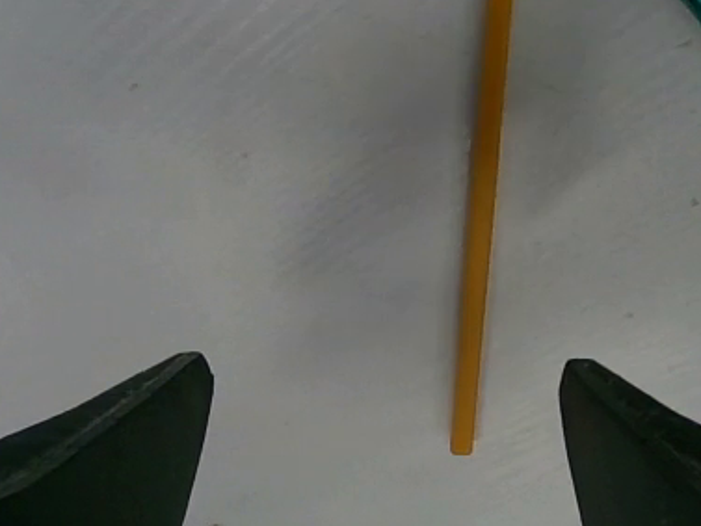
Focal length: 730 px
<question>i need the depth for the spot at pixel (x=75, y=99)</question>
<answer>approx. 16 cm</answer>
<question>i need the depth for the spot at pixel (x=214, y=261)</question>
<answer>approx. 18 cm</answer>
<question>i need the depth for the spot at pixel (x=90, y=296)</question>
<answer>approx. 19 cm</answer>
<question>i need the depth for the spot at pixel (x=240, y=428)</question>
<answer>approx. 22 cm</answer>
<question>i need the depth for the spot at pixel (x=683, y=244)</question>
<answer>approx. 16 cm</answer>
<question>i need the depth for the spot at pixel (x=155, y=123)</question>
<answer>approx. 16 cm</answer>
